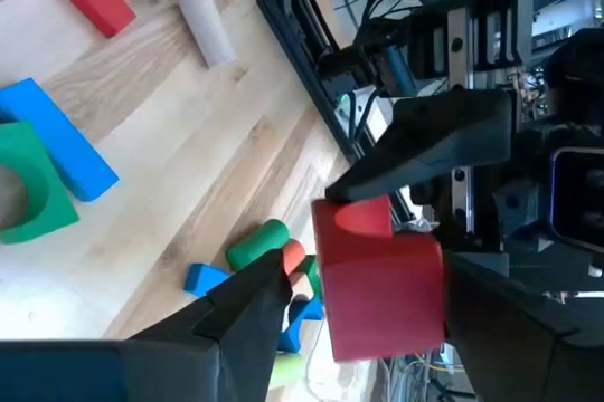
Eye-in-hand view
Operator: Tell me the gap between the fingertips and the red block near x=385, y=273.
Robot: Looks like 15 millimeters.
